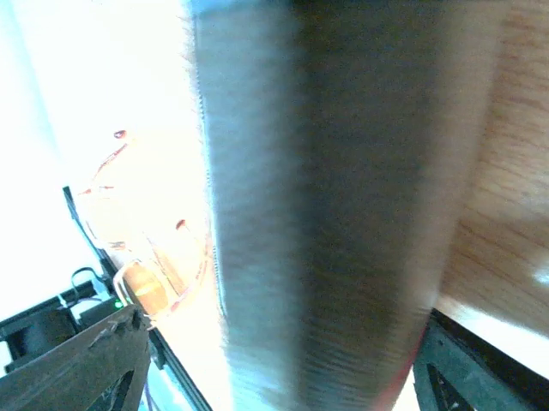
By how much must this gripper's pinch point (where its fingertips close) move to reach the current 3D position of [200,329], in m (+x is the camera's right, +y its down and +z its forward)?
(-0.068, 0.080, 0.205)

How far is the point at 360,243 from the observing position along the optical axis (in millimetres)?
75

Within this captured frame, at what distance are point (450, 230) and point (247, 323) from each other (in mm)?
59

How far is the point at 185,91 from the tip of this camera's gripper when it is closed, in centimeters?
12.3

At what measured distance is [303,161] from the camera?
69mm

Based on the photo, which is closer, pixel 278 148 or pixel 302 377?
pixel 278 148

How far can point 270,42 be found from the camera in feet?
0.203

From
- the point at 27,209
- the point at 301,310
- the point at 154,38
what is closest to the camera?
the point at 301,310

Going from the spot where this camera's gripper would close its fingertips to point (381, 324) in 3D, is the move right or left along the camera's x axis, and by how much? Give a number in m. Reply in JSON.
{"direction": "right", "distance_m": 0.025}

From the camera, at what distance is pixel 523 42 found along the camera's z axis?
6.6cm

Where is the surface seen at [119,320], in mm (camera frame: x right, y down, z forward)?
(-38, 28, 81)

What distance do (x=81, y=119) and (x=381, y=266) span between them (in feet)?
1.260

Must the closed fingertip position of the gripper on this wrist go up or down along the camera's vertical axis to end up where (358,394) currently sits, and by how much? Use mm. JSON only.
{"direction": "down", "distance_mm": 19}

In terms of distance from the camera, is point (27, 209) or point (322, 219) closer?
point (322, 219)

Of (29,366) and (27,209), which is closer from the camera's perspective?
(29,366)

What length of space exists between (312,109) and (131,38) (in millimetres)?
179

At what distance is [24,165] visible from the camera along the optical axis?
58.2 cm

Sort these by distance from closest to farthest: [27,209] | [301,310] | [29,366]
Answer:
[29,366]
[301,310]
[27,209]

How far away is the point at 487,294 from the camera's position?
0.296 feet

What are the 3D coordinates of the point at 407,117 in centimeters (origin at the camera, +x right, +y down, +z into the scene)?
(2.6, -1.7, 6.7)

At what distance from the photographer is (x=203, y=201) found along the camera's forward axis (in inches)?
7.71

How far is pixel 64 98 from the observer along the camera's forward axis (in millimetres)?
386

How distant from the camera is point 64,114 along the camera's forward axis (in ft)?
1.377

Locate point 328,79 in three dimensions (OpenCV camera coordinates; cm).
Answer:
(1.0, -2.3, 6.3)

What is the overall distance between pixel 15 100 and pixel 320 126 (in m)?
0.616

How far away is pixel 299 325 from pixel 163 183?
17.9 cm

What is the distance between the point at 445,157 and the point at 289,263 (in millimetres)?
42
